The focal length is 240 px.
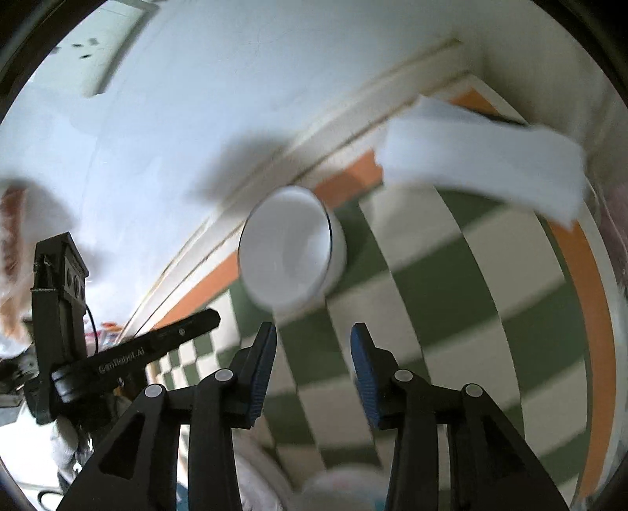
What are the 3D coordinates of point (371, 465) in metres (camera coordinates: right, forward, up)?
(0.064, 0.193, -0.218)

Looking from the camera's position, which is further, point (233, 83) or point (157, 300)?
point (157, 300)

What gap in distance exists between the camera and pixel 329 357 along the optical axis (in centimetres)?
24.0

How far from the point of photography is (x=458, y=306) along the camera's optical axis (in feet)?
0.580

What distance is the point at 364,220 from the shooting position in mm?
235

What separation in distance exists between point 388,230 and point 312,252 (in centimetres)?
8.7

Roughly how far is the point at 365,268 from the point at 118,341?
989 millimetres

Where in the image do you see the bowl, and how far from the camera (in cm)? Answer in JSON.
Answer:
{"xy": [289, 252], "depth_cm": 28.3}

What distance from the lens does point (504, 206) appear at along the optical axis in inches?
6.21

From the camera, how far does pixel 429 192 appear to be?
7.85 inches

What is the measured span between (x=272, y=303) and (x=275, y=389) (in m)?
0.135

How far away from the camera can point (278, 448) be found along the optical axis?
0.266m

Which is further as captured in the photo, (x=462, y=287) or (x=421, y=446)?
(x=462, y=287)

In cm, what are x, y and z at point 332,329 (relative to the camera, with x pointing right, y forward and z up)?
(2.0, 24.2, -6.4)

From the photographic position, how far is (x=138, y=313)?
0.517m

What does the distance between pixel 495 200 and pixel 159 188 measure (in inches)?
13.89

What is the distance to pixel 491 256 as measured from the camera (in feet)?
0.536
